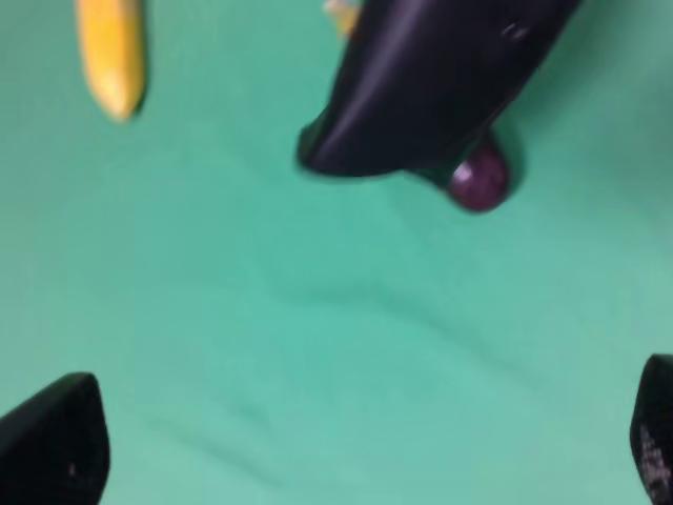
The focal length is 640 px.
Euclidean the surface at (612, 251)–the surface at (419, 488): 0.165 meters.
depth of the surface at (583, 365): 0.334 meters.
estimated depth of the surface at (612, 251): 0.335 meters.
